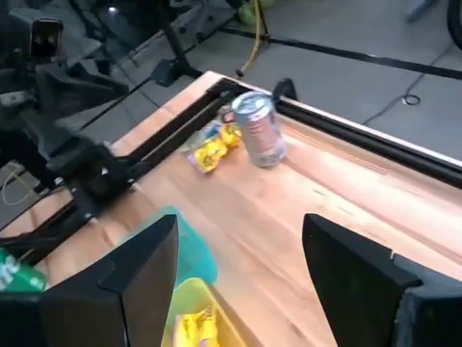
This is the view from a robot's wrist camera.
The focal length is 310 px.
the teal bin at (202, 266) from fingertips, gripper axes (centimetres; positive means right and down and forward)	(-2.9, +20.8, +25.3)
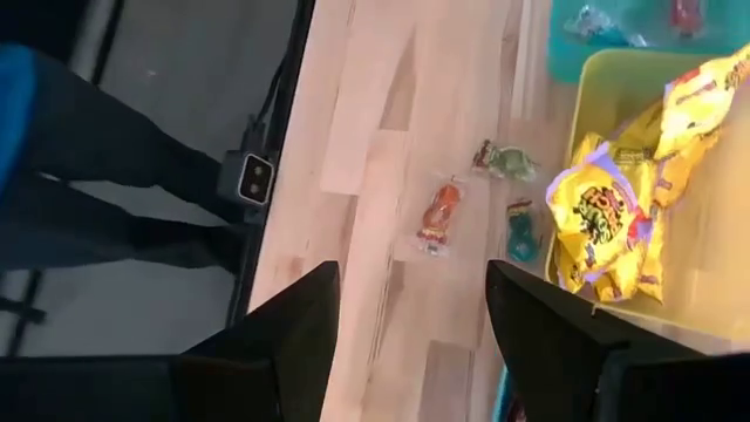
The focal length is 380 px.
the teal bin at (724, 35) from fingertips, gripper axes (centimetres; positive means right and down and forward)	(+28.0, -8.3, +25.8)
